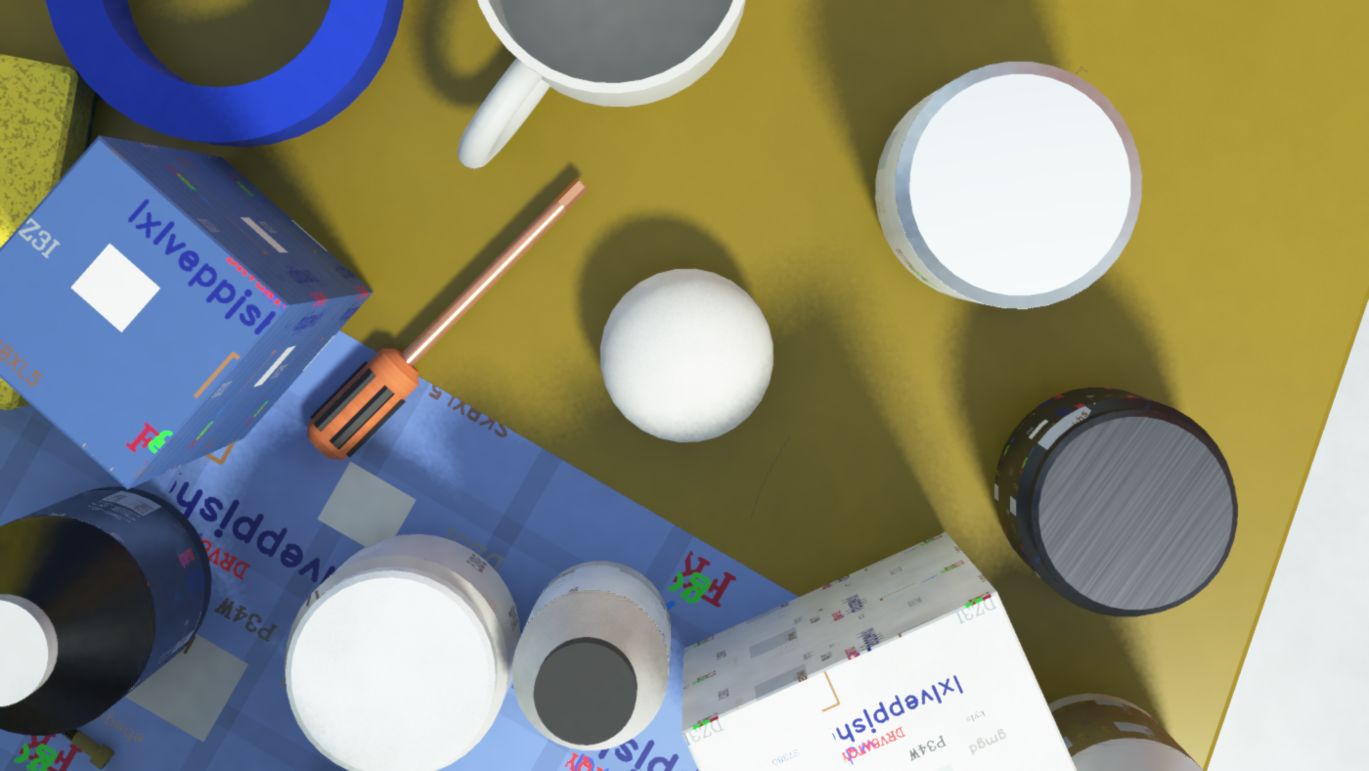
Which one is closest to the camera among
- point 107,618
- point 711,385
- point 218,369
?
point 218,369

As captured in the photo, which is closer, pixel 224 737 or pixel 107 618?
pixel 107 618

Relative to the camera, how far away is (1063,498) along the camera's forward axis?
0.921 meters

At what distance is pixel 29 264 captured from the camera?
0.804m

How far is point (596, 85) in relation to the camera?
91.7 cm

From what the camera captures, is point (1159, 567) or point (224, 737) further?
point (224, 737)

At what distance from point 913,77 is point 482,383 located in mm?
177

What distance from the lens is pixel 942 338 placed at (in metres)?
1.014

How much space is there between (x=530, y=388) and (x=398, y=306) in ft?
0.171

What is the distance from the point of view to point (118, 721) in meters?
1.021

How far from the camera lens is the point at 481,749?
1.021 meters

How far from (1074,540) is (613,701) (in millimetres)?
153

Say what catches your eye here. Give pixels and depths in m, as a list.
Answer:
- jar (1116, 501): 0.921 m
- bolt (91, 748): 1.015 m

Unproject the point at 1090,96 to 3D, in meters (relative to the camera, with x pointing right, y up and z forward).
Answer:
(0.121, 0.086, 0.901)

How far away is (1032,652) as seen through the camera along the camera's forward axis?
3.344 ft

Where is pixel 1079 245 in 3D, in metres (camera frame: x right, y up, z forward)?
(0.118, 0.042, 0.903)

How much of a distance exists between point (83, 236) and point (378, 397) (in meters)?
0.207

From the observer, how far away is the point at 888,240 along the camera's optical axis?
0.999 meters
